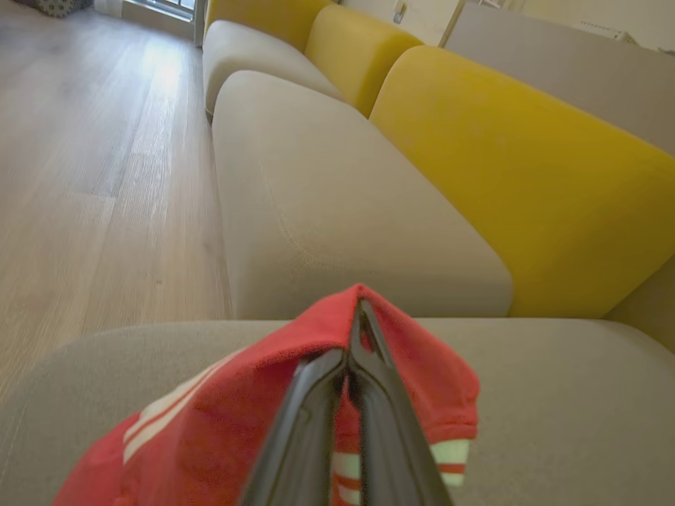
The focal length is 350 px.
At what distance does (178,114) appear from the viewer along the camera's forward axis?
163.0cm

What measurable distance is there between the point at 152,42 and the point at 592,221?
296.8 cm

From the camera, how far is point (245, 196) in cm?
70.8

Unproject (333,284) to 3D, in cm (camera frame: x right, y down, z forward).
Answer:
(-0.6, 4.7, 51.7)

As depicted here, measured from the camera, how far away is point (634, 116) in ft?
2.890

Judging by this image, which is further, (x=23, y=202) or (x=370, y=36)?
(x=370, y=36)

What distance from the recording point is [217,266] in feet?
3.056

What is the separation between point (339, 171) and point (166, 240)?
1.688 ft

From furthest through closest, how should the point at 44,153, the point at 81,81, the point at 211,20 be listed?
the point at 211,20 → the point at 81,81 → the point at 44,153

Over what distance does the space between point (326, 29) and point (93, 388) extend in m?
2.318

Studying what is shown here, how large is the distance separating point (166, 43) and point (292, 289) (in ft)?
9.431

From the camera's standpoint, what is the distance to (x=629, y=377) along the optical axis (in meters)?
0.539

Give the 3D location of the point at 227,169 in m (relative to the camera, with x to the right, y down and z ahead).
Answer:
(-0.282, -0.215, 0.893)

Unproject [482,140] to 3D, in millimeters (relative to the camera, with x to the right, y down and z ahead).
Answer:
(394, -305, 935)

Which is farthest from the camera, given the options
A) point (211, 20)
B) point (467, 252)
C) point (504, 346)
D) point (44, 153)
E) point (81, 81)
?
point (211, 20)

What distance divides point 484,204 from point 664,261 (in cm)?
38.4

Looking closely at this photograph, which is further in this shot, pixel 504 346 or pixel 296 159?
pixel 296 159

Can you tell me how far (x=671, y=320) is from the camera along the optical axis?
2.483ft

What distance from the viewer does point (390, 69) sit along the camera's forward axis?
4.749 feet

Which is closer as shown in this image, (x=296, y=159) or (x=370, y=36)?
(x=296, y=159)

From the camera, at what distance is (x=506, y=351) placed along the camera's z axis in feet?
1.581

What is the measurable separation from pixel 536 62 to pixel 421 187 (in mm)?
726

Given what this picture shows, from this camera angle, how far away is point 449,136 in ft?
3.438
